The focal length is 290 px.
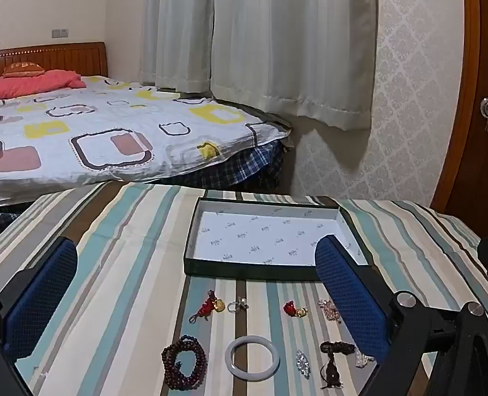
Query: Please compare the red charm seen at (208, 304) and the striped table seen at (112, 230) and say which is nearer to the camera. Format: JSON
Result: {"estimate": "red charm"}
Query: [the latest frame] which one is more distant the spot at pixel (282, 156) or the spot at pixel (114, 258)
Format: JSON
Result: {"estimate": "spot at pixel (282, 156)"}
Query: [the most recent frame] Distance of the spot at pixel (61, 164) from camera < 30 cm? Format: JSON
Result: {"estimate": false}
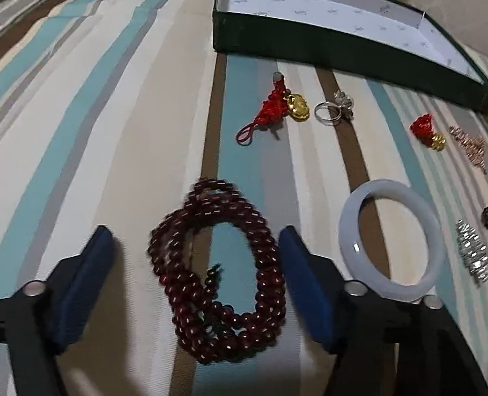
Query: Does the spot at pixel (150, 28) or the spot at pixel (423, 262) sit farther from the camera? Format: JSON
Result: {"estimate": "spot at pixel (150, 28)"}
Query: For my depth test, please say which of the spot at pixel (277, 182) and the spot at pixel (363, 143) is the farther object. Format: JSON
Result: {"estimate": "spot at pixel (363, 143)"}
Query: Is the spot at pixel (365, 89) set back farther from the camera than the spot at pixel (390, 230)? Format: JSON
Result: {"estimate": true}
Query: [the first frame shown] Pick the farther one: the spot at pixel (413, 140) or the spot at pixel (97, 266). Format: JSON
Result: {"estimate": "spot at pixel (413, 140)"}
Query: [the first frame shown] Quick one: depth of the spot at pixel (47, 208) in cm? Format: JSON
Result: {"estimate_cm": 54.9}
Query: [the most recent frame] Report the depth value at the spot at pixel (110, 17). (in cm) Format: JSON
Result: {"estimate_cm": 22.7}
